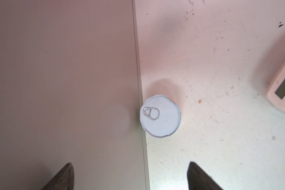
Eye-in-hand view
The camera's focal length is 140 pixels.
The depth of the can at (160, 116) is 258mm.
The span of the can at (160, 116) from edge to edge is 74mm.
